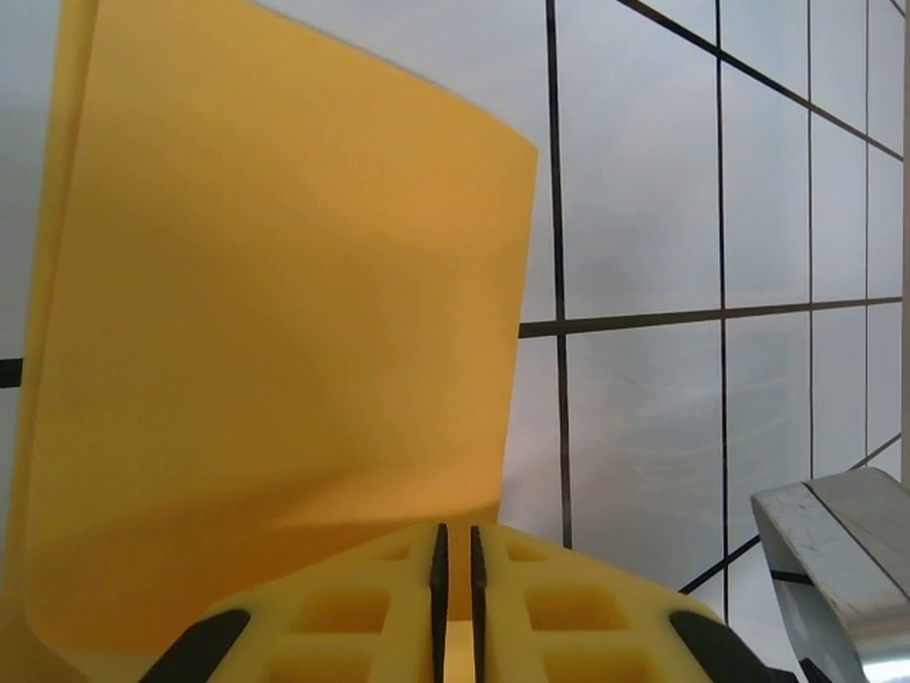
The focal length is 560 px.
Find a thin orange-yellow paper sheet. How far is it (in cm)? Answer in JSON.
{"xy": [279, 362], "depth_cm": 10.2}
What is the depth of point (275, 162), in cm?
10.0
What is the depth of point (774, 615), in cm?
26.1
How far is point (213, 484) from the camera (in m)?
0.095
